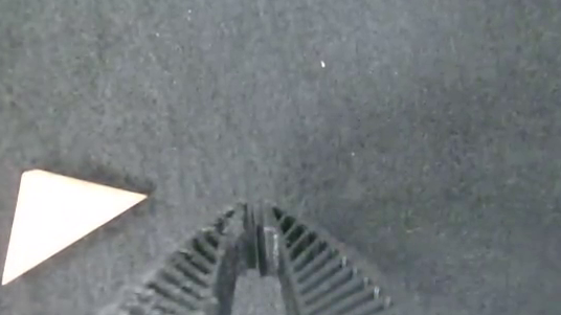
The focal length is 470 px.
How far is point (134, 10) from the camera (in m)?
0.144
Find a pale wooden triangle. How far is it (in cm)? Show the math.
Pixel: (62, 214)
Edge pixels: (31, 170), (75, 241)
Size in the image = sqrt((75 - 31)^2 + (241 - 170)^2) = 84 px
Actual size ≈ 2.4 cm
Depth = focal length * actual size / size in the image = 470 * 2.4 / 84 = 13.4 cm
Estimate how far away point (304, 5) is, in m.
0.143
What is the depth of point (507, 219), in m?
0.143
